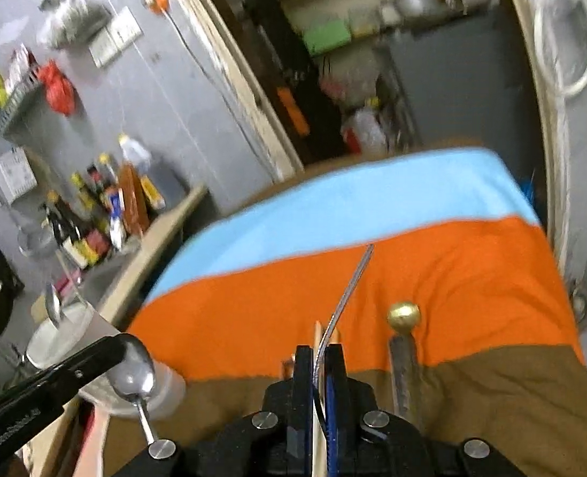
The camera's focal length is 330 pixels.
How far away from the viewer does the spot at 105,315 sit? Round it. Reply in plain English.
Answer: 22 inches, roughly.
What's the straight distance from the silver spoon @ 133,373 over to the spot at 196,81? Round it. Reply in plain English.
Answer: Around 29 inches, point to point.
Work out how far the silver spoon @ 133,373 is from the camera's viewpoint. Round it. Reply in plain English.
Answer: It's 7 inches away.
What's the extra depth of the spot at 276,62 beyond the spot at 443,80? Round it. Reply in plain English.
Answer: Roughly 20 inches.
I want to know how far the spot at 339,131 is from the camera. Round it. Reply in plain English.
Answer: The camera is 63 inches from the spot at 339,131.
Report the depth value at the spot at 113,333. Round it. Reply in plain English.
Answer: Estimated at 10 inches.
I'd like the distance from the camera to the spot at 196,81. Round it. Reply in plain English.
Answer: The spot at 196,81 sits about 28 inches away.
